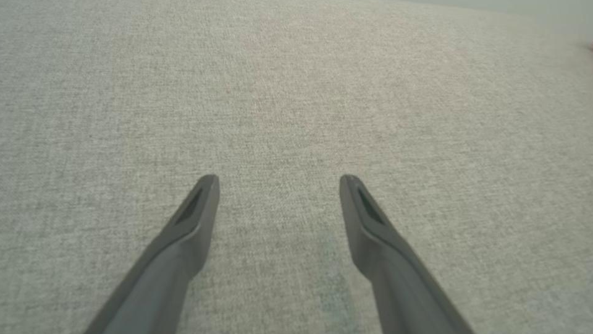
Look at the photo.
- Tell me how far into the scene point (382,232) sits, measured from the camera. [inches]
- The camera is separated from point (382,232) by 3.2 in.
- What's the depth to point (446,17) (inches)?
- The distance from the camera to point (446,17) is 12.7 in.
- So how far away from us is point (330,329) in this picture (inches)?
- Point (330,329) is at a depth of 3.8 in.
